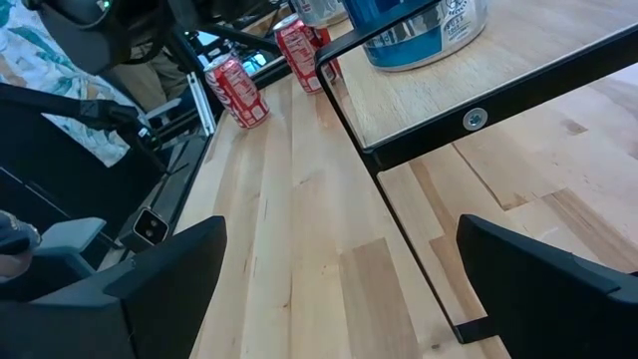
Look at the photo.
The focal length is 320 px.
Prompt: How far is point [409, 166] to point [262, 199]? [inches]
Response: Approx. 7.4 in

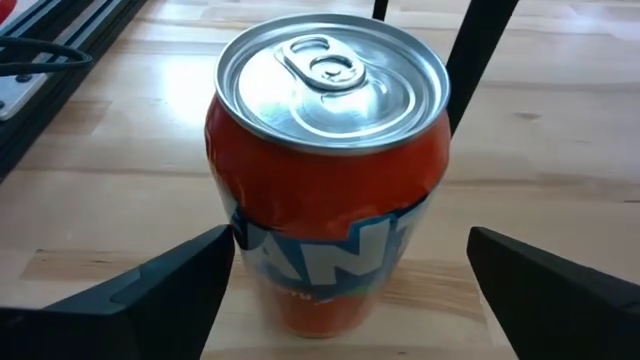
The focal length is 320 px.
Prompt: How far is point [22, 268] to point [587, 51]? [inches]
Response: Approx. 19.2 in

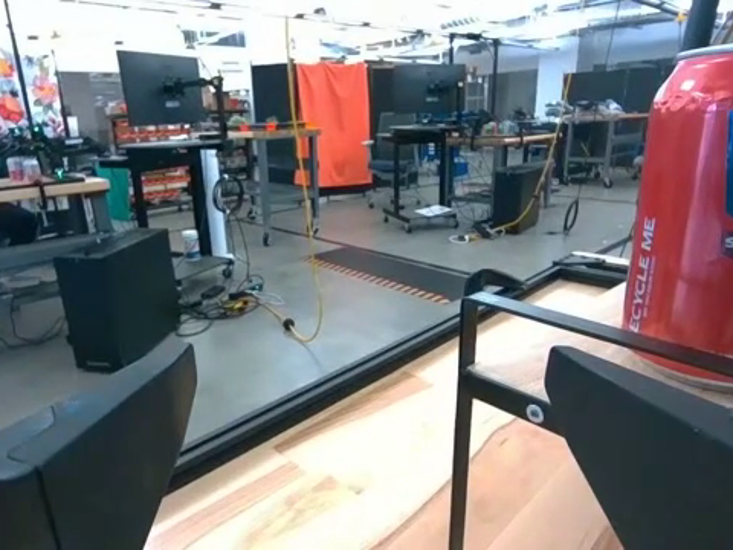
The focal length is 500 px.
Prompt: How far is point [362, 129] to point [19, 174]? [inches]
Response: Approx. 147.8 in

